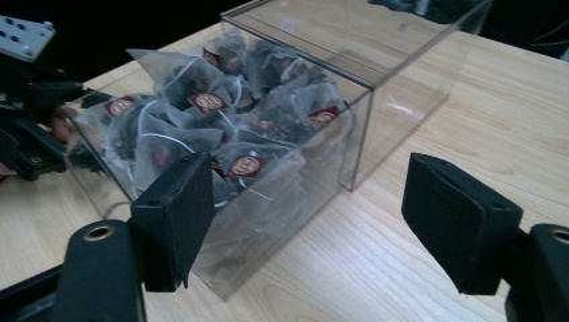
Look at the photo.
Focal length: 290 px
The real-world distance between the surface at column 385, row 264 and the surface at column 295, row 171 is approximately 10.4 cm.
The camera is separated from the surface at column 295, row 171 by 17.9 cm.
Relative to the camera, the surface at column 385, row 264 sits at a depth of 21.4 cm.
